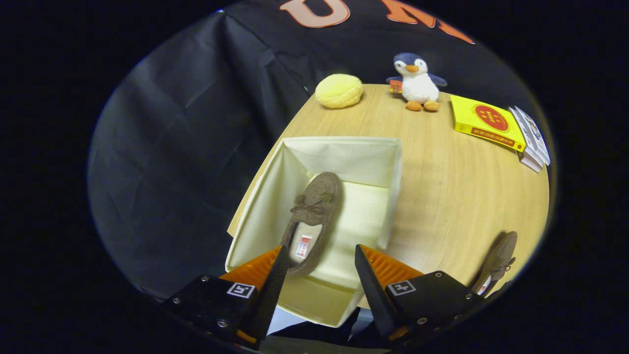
quick q: the open storage box located at [274, 196] under 12 centimetres from the cam?
(a) No
(b) Yes
Answer: a
When you look at this photo, can you tell me which of the two, point [380, 284] or point [334, 292], is positioned farther away from the camera that took it?
(a) point [334, 292]
(b) point [380, 284]
Answer: a
What's the z-distance of the wooden table located at [457, 196] from the camera?
(a) 50 centimetres
(b) 193 centimetres
(c) 99 centimetres
(d) 26 centimetres
Answer: d
i need the depth for point [431, 164]
(a) 16 centimetres
(b) 32 centimetres
(c) 61 centimetres
(d) 9 centimetres
Answer: b
Depth to point [188, 197], please.
(a) 11 centimetres
(b) 33 centimetres
(c) 58 centimetres
(d) 19 centimetres
Answer: c
Estimate how far from the lens point [192, 181] is.
(a) 59 centimetres
(b) 31 centimetres
Answer: a
